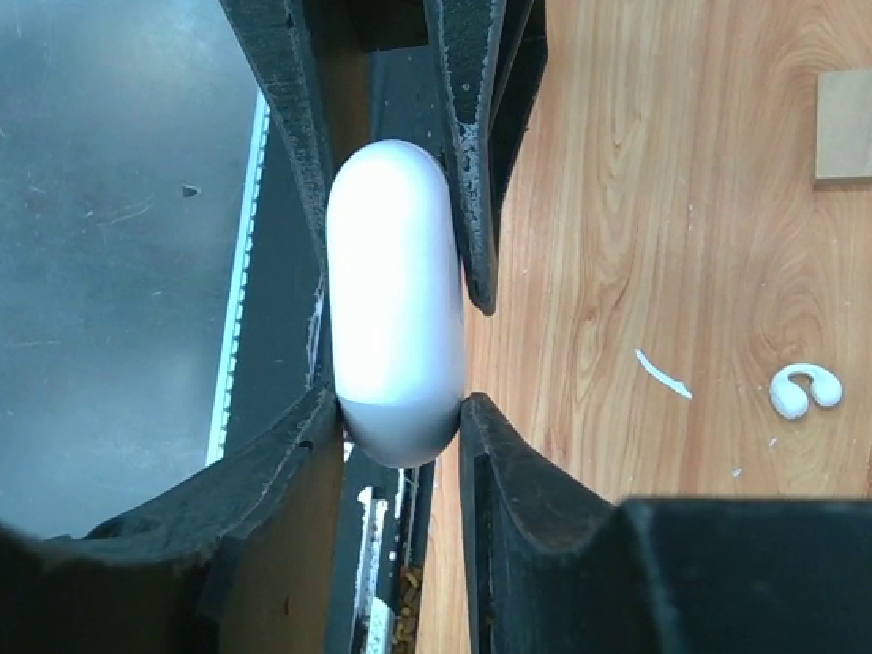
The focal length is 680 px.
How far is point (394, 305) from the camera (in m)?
0.128
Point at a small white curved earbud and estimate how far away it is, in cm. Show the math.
Position in the image: (790, 402)
Endpoints: (772, 398), (835, 377)
Size in pixels = sqrt((835 - 772)**2 + (398 - 377)**2) = 66 px
Actual size ~ 2.9 cm
Depth = focal length * actual size / size in pixels = 680 * 2.9 / 66 = 29.9 cm
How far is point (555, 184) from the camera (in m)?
0.355
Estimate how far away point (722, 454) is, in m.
0.312
